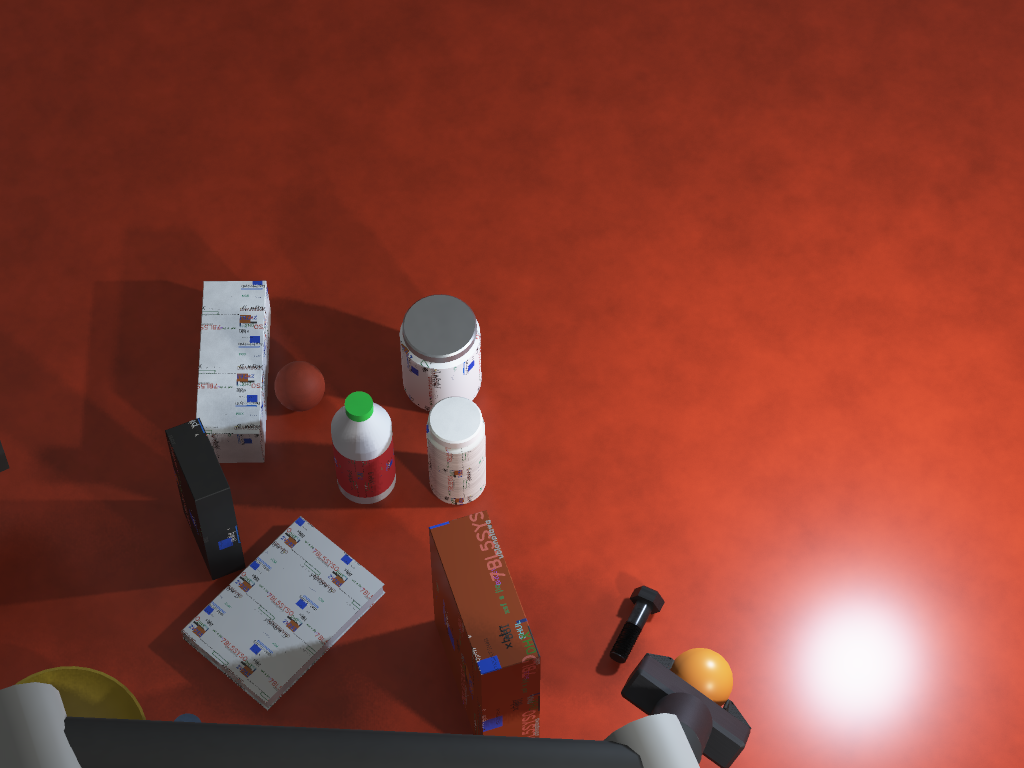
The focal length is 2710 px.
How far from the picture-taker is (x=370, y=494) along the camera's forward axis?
117.43 inches

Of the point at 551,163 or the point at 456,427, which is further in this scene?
the point at 551,163

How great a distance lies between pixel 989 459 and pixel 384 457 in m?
0.677

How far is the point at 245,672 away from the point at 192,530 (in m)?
0.186

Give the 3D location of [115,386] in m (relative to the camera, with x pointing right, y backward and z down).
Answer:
(-0.450, -3.078, 0.003)

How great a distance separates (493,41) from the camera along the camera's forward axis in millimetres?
3322

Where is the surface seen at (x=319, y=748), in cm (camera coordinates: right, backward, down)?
(-16.8, -236.9, 31.8)

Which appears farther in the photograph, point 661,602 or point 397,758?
point 661,602

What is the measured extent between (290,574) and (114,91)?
704 millimetres

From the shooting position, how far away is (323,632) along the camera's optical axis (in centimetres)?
290.0

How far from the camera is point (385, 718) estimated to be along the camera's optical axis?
2873 millimetres

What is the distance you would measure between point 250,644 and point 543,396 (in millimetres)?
447

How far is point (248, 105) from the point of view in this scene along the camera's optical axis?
10.743 feet

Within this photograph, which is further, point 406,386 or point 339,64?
point 339,64

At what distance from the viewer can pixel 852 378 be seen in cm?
308.0

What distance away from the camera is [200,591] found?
2948mm

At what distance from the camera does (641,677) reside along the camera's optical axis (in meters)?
2.642
